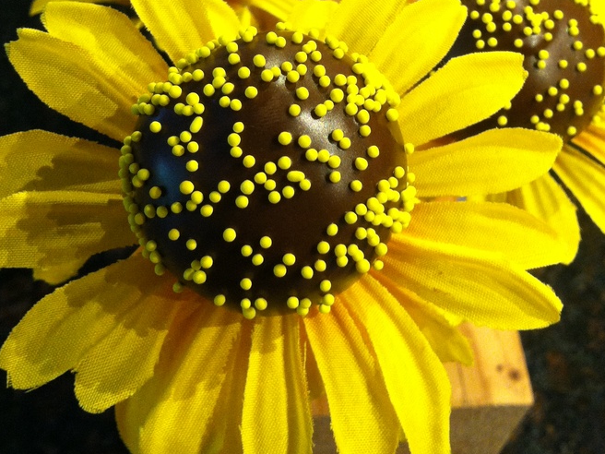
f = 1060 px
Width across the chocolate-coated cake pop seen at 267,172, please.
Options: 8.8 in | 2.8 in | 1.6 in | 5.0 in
1.6 in

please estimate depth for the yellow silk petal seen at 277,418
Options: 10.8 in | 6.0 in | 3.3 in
6.0 in

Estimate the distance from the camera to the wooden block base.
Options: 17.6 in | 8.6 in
8.6 in

